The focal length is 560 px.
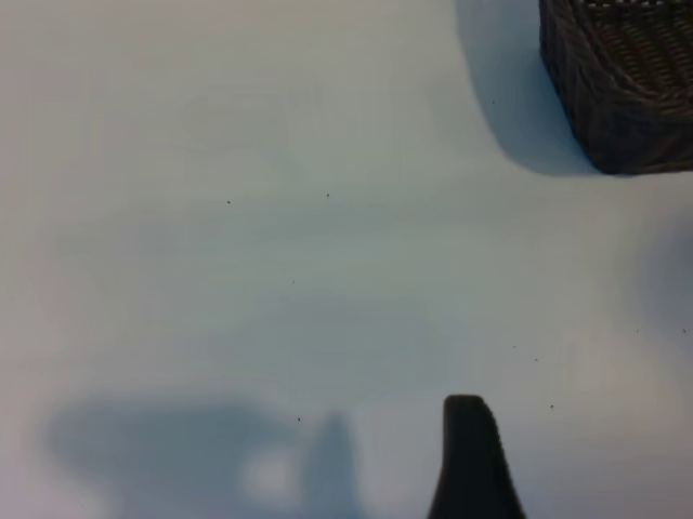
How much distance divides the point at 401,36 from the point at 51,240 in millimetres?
272

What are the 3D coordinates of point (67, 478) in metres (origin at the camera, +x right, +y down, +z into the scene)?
(-0.132, 0.108, 0.261)

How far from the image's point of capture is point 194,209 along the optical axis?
0.336m

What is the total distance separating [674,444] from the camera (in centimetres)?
27.0

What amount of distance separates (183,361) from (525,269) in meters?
0.192

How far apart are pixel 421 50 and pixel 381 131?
3.24 inches

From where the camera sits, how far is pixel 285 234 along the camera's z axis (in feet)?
1.073

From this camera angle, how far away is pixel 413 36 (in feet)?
1.354

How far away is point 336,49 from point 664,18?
24.1 cm

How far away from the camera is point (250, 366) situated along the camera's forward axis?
0.944 ft

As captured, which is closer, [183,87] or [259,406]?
[259,406]

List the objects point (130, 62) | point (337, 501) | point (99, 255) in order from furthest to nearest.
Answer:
point (130, 62) > point (99, 255) > point (337, 501)

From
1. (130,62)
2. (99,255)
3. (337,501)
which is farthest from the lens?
(130,62)

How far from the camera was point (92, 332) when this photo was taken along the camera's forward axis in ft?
0.973

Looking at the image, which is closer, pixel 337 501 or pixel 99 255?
pixel 337 501

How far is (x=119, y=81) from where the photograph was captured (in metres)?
0.388

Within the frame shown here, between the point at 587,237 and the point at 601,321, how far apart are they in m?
0.053

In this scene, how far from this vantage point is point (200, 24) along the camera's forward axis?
1.372 feet

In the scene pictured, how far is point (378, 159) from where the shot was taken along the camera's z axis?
355 mm

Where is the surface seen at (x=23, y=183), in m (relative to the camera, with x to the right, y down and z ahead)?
(-0.202, -0.038, 0.345)

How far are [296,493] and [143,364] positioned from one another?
10.1 centimetres

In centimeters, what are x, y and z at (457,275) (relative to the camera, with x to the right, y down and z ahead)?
(5.8, 1.7, 31.4)
